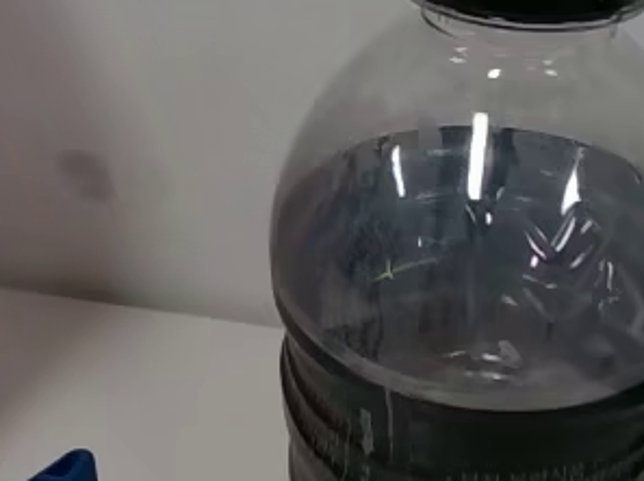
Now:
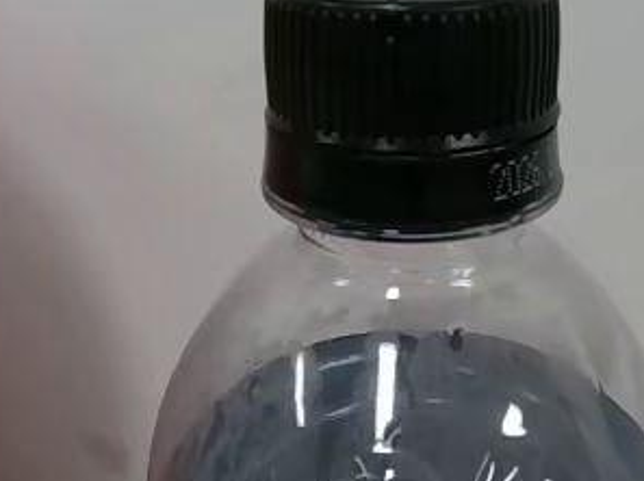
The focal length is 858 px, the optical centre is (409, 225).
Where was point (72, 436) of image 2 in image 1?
[41, 156]
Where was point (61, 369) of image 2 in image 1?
[16, 71]
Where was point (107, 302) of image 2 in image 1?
out of view
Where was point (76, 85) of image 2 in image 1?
out of view
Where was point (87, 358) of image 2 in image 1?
[43, 54]
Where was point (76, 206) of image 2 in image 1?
out of view
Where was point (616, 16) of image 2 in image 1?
out of view
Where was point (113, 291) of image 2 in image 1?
out of view
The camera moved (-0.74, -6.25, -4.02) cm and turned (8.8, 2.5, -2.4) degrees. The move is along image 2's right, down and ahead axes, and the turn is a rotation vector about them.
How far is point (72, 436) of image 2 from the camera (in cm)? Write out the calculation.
Match in image 1: (41, 156)
Lens distortion: small
Without the rotation = (41, 156) rotated by (-8.8, -2.5, 2.4) degrees = (-3, 272)
Disparity in y = 272 - 436 = -164 px
Pixels from centre = 272 - 225 = 47 px
Depth = (focal length · move down - pixels from centre · move ahead) / disparity = (858 · (-6.25) - 47 · (-4.02)) / (-164) = (-5362.5 - (-188.94)) / (-164) = -5173.56 / (-164) = 31.5 cm
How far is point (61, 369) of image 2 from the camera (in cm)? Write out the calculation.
Match in image 1: (16, 71)
Lens distortion: small
Without the rotation = (16, 71) rotated by (-8.8, -2.5, 2.4) degrees = (-19, 186)
Disparity in y = 186 - 369 = -183 px
Pixels from centre = 186 - 225 = -39 px
Depth = (focal length · move down - pixels from centre · move ahead) / disparity = (858 · (-6.25) - (-39) · (-4.02)) / (-183) = (-5362.5 - 156.78) / (-183) = -5519.28 / (-183) = 30.2 cm
